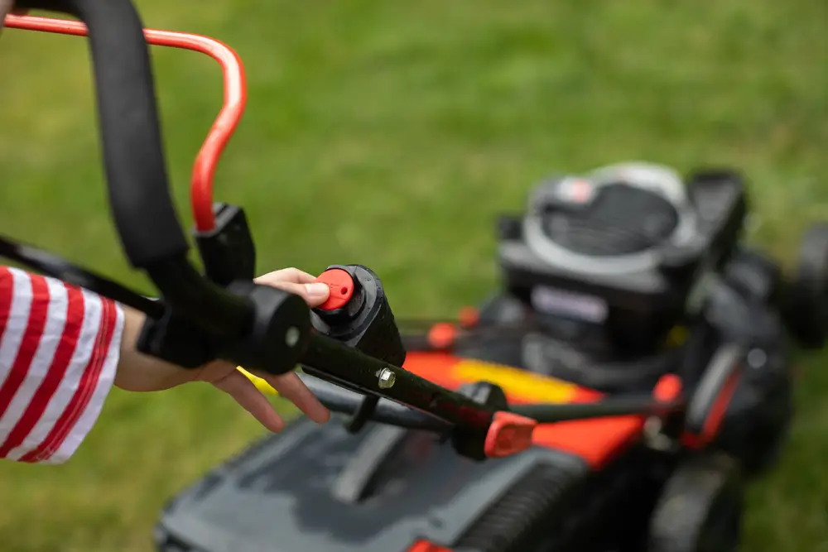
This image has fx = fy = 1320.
Query: Compared to 80 cm, is the mower engine seen at (x=621, y=252) wider?
Result: no
Query: the black plastic bracket seen at (x=228, y=247), width
Answer in cm.
Result: 4 cm
Query: Please tell me the depth of the mower engine seen at (x=621, y=252) as seen from the camera. Answer in cm.
Result: 179 cm
